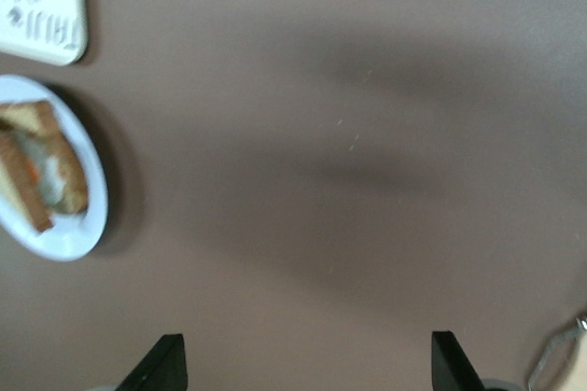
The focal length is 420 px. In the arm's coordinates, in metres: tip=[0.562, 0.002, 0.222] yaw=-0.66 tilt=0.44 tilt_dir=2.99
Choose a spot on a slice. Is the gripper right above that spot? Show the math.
Slice: pixel (10, 171)
Spot straight below the gripper: (417, 181)
Offset right in the picture ~ -0.391 m
Offset up in the picture ~ -0.005 m (measured in the arm's xy plane; from this camera angle, the point appears above the landing spot)
Picture right, in the arm's axes = (cos(yaw), sin(yaw)) = (cos(-0.66), sin(-0.66)) = (0.790, -0.613)
Picture up, in the arm's axes = (-sin(yaw), cos(yaw)) = (0.613, 0.790)
Move = offset right * picture right + offset up * picture up = -0.391 * (0.790, -0.613) + (-0.005) * (0.613, 0.790) = (-0.312, 0.236) m
New position = tip + move = (0.562, 0.002) + (-0.312, 0.236) = (0.250, 0.238) m
Length of the move = sqrt((-0.312)**2 + 0.236**2) = 0.391 m
Lined up (within 0.02 m)? 0.391 >= 0.02, so no
